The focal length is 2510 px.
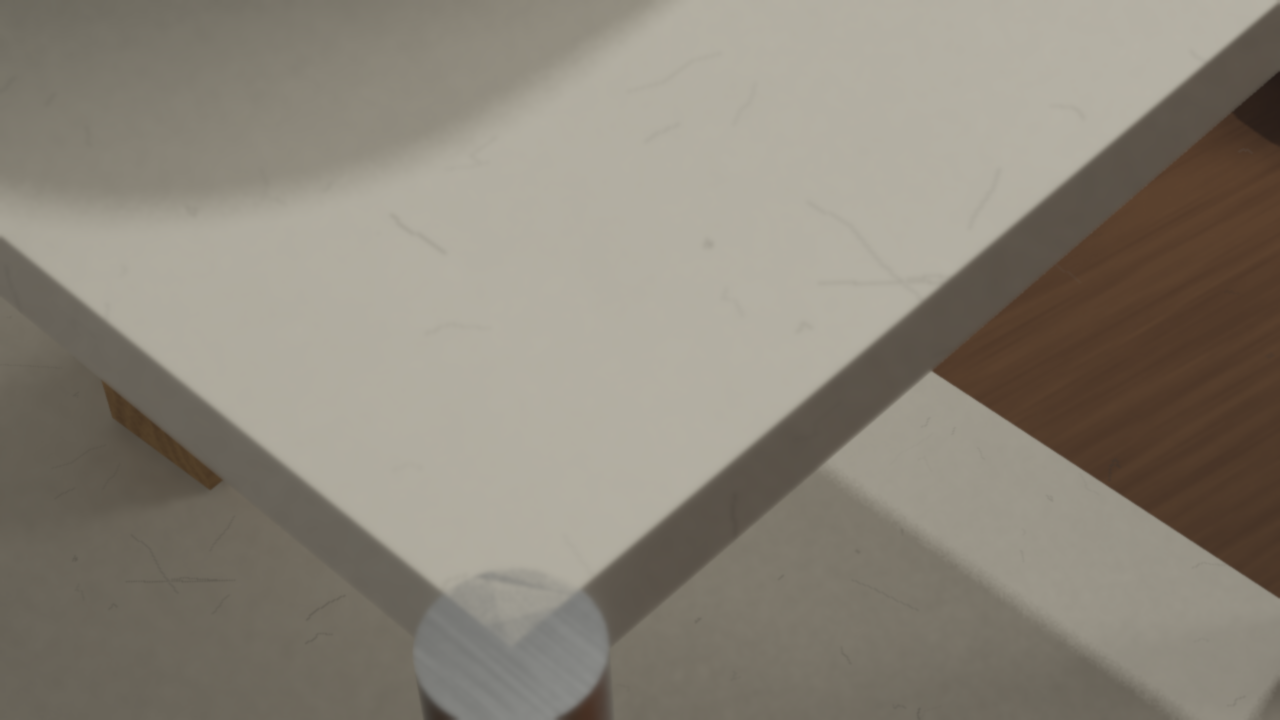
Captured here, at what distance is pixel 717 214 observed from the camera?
25.7 cm

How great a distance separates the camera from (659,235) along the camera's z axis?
255mm

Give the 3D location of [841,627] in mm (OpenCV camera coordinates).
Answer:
(38, 51, 476)

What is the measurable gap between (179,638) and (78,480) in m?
0.047

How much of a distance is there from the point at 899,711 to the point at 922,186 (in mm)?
221

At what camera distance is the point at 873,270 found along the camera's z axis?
0.823 ft

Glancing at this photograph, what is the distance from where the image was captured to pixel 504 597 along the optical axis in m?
0.225

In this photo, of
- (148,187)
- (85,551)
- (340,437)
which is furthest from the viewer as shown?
(85,551)

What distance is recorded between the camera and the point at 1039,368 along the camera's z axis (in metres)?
0.534

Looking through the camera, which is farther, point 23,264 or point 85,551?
point 85,551

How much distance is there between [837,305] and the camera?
24.8 centimetres

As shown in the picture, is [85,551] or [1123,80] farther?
[85,551]

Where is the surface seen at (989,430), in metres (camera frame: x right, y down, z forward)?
(0.071, 0.014, 0.507)

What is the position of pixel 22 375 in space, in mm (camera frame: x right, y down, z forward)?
(-130, 3, 526)

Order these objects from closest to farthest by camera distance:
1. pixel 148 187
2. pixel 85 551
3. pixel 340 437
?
pixel 340 437 < pixel 148 187 < pixel 85 551

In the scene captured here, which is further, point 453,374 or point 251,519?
point 251,519

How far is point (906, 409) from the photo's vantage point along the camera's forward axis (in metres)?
0.512

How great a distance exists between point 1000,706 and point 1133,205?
15.0 centimetres

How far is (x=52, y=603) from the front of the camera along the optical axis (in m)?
0.486

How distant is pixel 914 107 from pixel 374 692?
0.235 meters

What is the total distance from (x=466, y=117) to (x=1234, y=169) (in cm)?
34.2

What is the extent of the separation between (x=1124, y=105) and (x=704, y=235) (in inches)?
1.90

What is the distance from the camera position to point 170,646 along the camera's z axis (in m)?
0.478
